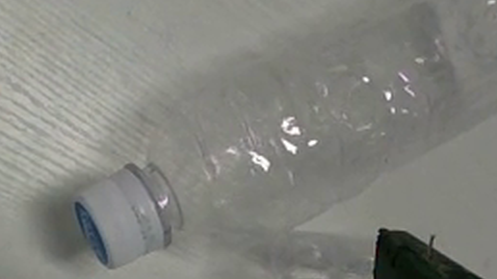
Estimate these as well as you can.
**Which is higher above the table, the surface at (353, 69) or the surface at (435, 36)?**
surface at (353, 69)

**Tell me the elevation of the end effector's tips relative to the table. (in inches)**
5.7

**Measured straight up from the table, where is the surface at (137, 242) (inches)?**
1.8

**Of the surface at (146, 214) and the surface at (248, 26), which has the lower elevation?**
surface at (248, 26)

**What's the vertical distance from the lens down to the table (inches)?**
11.2

